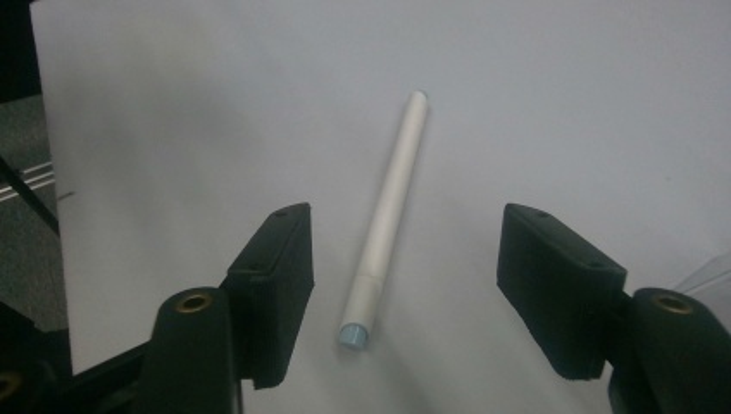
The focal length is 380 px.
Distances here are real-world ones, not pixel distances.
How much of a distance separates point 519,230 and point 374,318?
3.51 inches

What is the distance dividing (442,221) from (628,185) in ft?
0.340

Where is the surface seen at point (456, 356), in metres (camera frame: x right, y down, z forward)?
(0.037, 0.061, 0.153)

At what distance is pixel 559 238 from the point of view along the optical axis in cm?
8.0

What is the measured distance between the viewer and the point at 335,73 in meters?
0.245

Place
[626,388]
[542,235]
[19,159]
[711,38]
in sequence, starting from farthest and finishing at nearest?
[19,159] → [711,38] → [542,235] → [626,388]

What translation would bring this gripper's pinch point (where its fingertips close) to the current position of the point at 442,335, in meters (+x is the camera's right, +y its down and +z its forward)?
(0.023, 0.048, 0.045)

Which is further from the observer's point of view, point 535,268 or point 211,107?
point 211,107

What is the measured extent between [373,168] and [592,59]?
0.577 ft

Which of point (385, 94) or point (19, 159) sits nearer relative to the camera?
point (385, 94)

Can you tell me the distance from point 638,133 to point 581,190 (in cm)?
6.1

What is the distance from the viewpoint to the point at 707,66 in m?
0.247

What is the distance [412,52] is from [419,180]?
0.107 metres

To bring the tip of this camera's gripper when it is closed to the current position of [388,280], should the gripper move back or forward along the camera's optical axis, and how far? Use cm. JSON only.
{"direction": "forward", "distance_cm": 5.8}

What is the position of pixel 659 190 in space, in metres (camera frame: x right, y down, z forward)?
(0.155, -0.009, 0.195)

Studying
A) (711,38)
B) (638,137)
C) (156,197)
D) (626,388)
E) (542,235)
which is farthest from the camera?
(711,38)

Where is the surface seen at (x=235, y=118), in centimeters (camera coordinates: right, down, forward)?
(-7.8, -5.3, 22.4)

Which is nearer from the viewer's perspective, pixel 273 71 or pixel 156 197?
pixel 156 197

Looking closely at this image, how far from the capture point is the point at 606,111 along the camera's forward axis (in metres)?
0.226

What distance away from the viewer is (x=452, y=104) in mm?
230

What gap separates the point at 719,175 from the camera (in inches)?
7.89

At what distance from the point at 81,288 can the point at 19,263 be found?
1.039 meters

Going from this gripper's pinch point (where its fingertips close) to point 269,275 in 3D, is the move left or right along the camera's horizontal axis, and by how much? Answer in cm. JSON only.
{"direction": "left", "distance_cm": 2.6}

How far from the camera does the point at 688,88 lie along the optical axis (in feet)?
0.775

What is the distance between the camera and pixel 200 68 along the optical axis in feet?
0.815

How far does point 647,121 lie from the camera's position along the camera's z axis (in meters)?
0.222

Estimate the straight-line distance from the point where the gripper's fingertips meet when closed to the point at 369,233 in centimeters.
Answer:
6.3
